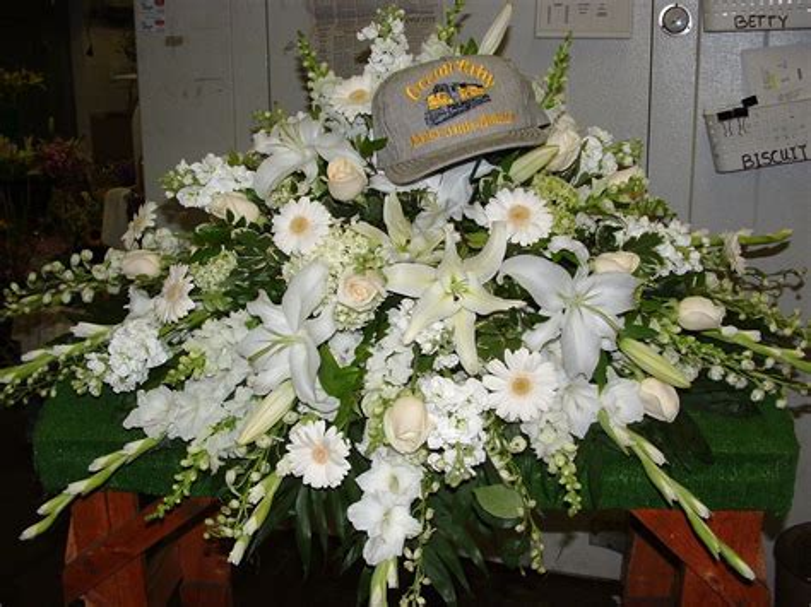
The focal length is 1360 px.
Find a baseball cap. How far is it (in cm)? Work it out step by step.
Location: (452, 113)
Edges: (375, 132), (534, 96)
Size in pixels = √((534 - 375)² + (132 - 96)²) = 163 px
Actual size ≈ 18.1 cm
Distance = focal length × actual size / size in pixels = 1360 × 18.1 / 163 = 151.0 cm
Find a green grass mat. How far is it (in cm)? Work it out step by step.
Location: (604, 471)
Edges: (35, 445), (794, 465)
Size in pixels = √((794 - 35)² + (465 - 445)²) = 759 px
Actual size ≈ 84.6 cm
Distance = focal length × actual size / size in pixels = 1360 × 84.6 / 759 = 151.6 cm
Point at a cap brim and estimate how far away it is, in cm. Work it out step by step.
Location: (464, 153)
Edges: (385, 175), (548, 129)
Size in pixels = √((548 - 385)² + (175 - 129)²) = 169 px
Actual size ≈ 18.7 cm
Distance = focal length × actual size / size in pixels = 1360 × 18.7 / 169 = 150.5 cm
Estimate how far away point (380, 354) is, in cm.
143.6
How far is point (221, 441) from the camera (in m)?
1.465
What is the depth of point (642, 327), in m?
1.440
